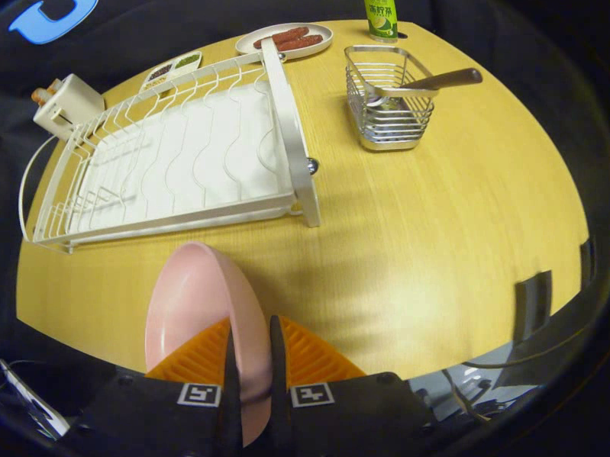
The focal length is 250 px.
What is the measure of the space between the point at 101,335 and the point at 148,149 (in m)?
0.317

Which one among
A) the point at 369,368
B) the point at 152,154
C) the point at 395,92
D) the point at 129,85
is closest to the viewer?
the point at 395,92

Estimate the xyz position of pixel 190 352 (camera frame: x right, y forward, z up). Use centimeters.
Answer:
(-5.0, 9.3, -6.6)

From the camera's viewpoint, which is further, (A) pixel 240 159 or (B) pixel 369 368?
(A) pixel 240 159

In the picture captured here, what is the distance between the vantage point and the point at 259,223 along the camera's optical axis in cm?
24.2

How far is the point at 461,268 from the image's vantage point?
198mm

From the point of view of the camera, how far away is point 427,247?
0.211 metres

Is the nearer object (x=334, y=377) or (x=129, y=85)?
(x=334, y=377)

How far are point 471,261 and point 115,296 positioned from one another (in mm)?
397

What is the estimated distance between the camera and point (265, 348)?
10.4 cm

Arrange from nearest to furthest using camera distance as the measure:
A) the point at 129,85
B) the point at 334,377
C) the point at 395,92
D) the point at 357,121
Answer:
the point at 334,377 → the point at 395,92 → the point at 357,121 → the point at 129,85

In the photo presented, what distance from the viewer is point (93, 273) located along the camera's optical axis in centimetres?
25.0

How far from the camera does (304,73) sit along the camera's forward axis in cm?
33.0

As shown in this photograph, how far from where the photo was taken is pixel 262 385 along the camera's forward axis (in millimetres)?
85

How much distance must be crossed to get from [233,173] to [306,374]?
9.39 inches

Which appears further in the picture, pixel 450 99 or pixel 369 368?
pixel 450 99

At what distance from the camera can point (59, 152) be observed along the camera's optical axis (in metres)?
0.389

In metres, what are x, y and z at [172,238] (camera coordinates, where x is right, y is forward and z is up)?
(-0.146, 0.252, -0.014)

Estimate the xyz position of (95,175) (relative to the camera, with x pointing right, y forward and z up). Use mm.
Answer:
(-350, 307, 105)

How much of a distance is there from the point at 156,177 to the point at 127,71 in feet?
2.009

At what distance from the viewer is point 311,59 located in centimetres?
34.2

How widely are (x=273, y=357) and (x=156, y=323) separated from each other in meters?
0.159

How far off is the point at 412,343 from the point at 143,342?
277mm
